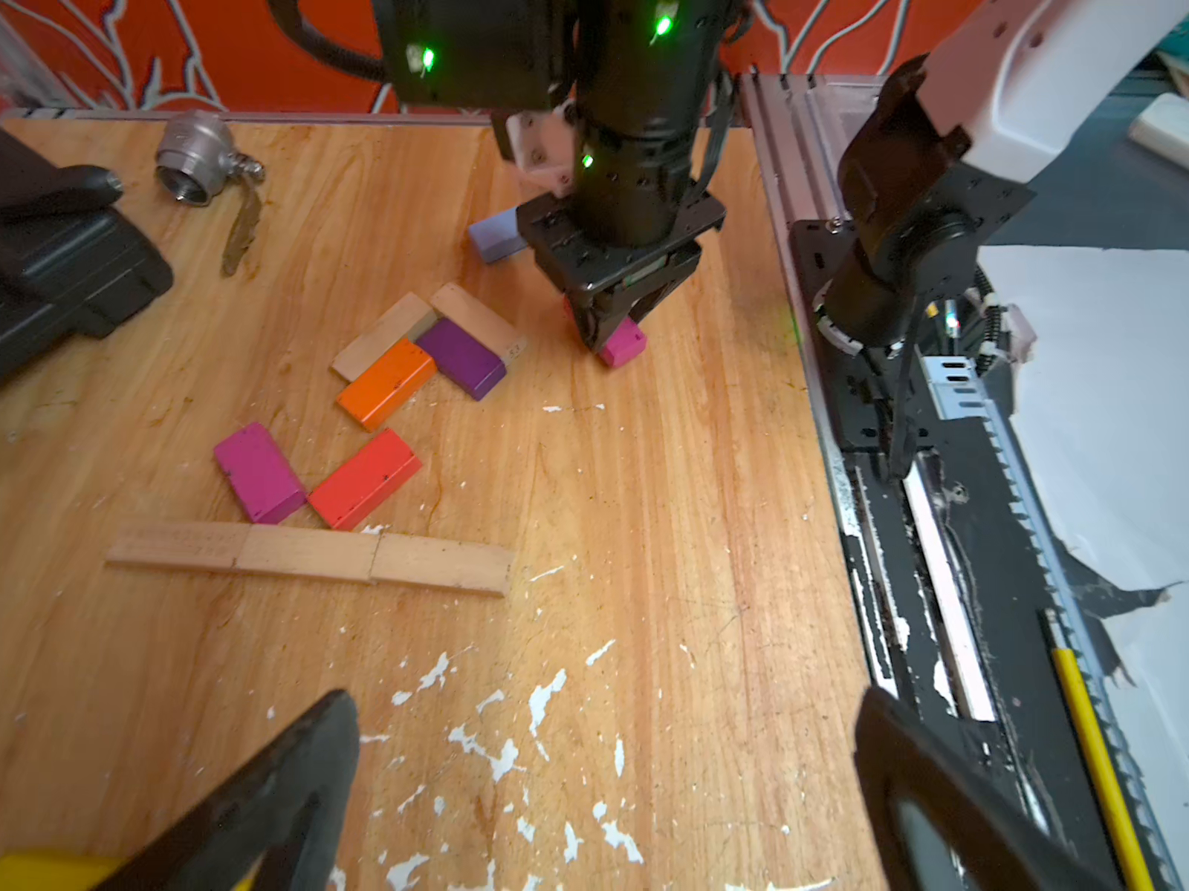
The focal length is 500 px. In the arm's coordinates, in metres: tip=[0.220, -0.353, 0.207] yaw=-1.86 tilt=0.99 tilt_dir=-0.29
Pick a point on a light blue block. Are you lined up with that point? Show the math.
Light blue block: at (493, 234)
Going straight down, the gripper lands at: (608, 726)
Offset right in the image ≈ -0.090 m
Offset up in the image ≈ 0.323 m
Image right, in the arm's axes = (cos(yaw), sin(yaw)) = (cos(-1.86), sin(-1.86)) = (-0.285, -0.958)
Image up, in the arm's axes = (-sin(yaw), cos(yaw)) = (0.958, -0.285)
Move = offset right × image right + offset up × image up = -0.090 × (-0.285, -0.958) + 0.323 × (0.958, -0.285) = (0.335, -0.006) m
Target = tip + move = (0.220, -0.353) + (0.335, -0.006) = (0.555, -0.359) m
Length of the move = √(0.335² + (-0.006)²) = 0.335 m
Lined up (within 0.02 m)? 0.335 ≥ 0.02, so no
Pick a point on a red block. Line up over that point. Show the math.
Red block: at (363, 477)
Going straight down, the gripper lands at: (608, 726)
Offset right in the image ≈ -0.148 m
Offset up in the image ≈ 0.125 m
Image right, in the arm's axes = (cos(yaw), sin(yaw)) = (cos(-1.86), sin(-1.86)) = (-0.285, -0.958)
Image up, in the arm's axes = (-sin(yaw), cos(yaw)) = (0.958, -0.285)
Move = offset right × image right + offset up × image up = -0.148 × (-0.285, -0.958) + 0.125 × (0.958, -0.285) = (0.162, 0.106) m
Target = tip + move = (0.220, -0.353) + (0.162, 0.106) = (0.382, -0.247) m
Length of the move = √(0.162² + 0.106²) = 0.194 m
Lined up to begin with (within 0.02 m)? 0.194 ≥ 0.02, so no
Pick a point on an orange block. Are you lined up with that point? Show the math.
Orange block: at (386, 382)
Going straight down, the gripper lands at: (608, 726)
Offset right in the image ≈ -0.147 m
Offset up in the image ≈ 0.190 m
Image right, in the arm's axes = (cos(yaw), sin(yaw)) = (cos(-1.86), sin(-1.86)) = (-0.285, -0.958)
Image up, in the arm's axes = (-sin(yaw), cos(yaw)) = (0.958, -0.285)
Move = offset right × image right + offset up × image up = -0.147 × (-0.285, -0.958) + 0.190 × (0.958, -0.285) = (0.224, 0.087) m
Target = tip + move = (0.220, -0.353) + (0.224, 0.087) = (0.444, -0.266) m
Length of the move = √(0.224² + 0.087²) = 0.240 m
Lined up (within 0.02 m)? 0.240 ≥ 0.02, so no
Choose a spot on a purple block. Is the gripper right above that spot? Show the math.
Purple block: at (462, 356)
Going straight down, the gripper lands at: (608, 726)
Offset right in the image ≈ -0.099 m
Offset up in the image ≈ 0.210 m
Image right, in the arm's axes = (cos(yaw), sin(yaw)) = (cos(-1.86), sin(-1.86)) = (-0.285, -0.958)
Image up, in the arm's axes = (-sin(yaw), cos(yaw)) = (0.958, -0.285)
Move = offset right × image right + offset up × image up = -0.099 × (-0.285, -0.958) + 0.210 × (0.958, -0.285) = (0.229, 0.035) m
Target = tip + move = (0.220, -0.353) + (0.229, 0.035) = (0.449, -0.318) m
Length of the move = √(0.229² + 0.035²) = 0.232 m
Lined up (within 0.02 m)? 0.232 ≥ 0.02, so no
